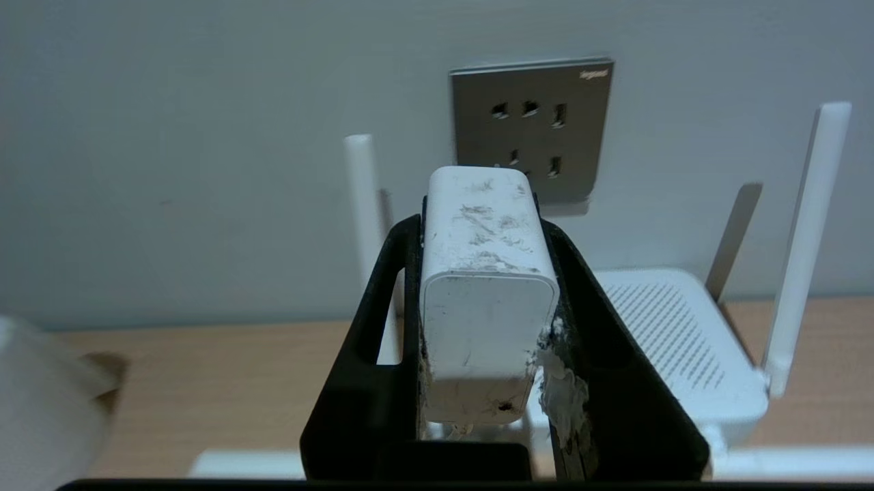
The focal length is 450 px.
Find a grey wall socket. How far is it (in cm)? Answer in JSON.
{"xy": [532, 129], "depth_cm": 24.4}
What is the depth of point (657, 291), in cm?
31.7
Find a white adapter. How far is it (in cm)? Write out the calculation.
Pixel: (484, 286)
Endpoints: (420, 295), (559, 295)
Apparent size = 559 − 420 = 139 px
Real size ≈ 2.8 cm
Distance = focal length × real size / apparent size = 450 × 2.8 / 139 = 9.1 cm
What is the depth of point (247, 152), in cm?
27.1
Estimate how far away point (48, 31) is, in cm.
23.8
